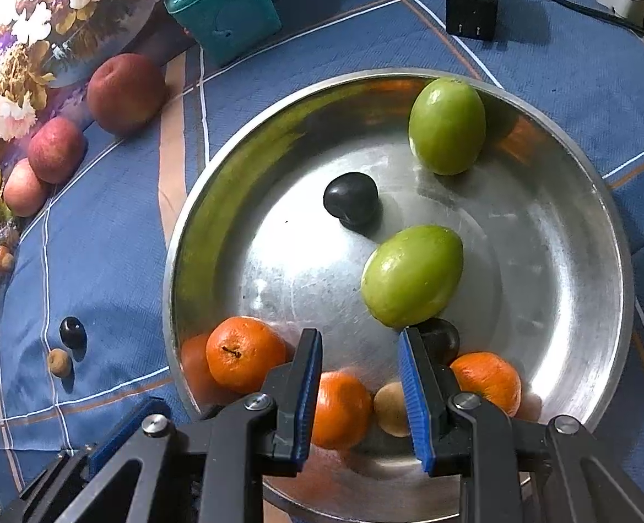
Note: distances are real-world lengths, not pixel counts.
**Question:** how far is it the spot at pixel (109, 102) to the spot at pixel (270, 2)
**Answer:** About 6.4 inches apart.

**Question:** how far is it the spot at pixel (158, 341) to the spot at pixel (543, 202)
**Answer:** About 9.7 inches apart.

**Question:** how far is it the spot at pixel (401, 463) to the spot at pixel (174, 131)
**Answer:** About 11.2 inches apart.

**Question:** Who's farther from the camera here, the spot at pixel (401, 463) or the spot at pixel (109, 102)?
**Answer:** It would be the spot at pixel (109, 102).

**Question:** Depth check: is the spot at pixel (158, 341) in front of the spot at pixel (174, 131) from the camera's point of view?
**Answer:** yes

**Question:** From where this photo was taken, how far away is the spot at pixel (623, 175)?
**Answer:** About 5.5 inches from the camera.

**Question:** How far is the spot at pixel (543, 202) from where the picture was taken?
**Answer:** That's 5.7 inches.

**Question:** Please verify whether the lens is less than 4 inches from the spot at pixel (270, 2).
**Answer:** no

